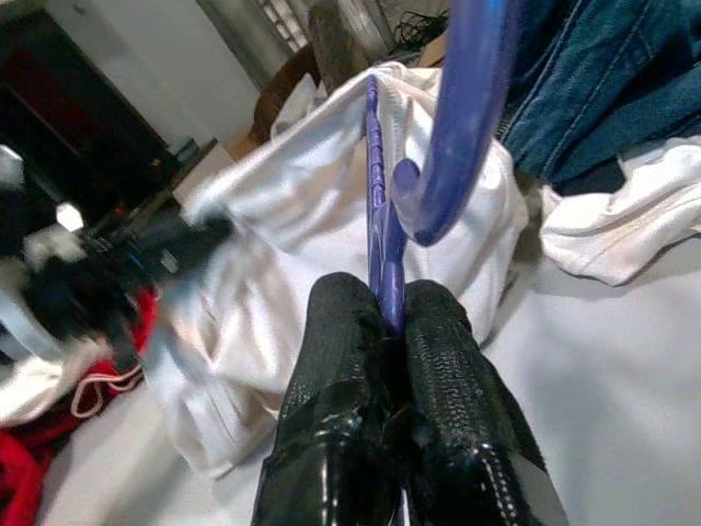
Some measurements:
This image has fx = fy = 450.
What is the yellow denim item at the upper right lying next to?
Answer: The denim is blue, not yellow; it's next to a white cloth.
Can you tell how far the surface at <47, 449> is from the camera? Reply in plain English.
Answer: It's about 46.6 centimetres away.
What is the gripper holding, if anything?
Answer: A purple plastic hanger
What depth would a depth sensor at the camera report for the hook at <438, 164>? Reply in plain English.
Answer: It's 5.4 centimetres away.
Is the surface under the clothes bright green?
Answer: No, the surface under the clothes is white.
